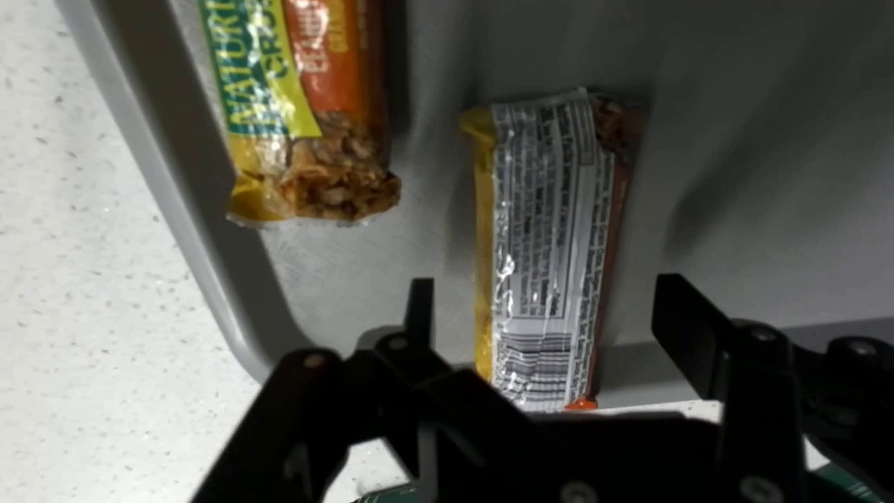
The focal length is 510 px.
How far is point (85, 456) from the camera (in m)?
0.249
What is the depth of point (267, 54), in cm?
12.1
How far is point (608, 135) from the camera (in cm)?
14.1
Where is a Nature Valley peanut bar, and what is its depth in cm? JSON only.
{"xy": [301, 91], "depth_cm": 12.6}
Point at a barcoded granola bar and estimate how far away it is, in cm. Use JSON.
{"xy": [543, 241], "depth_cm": 15.0}
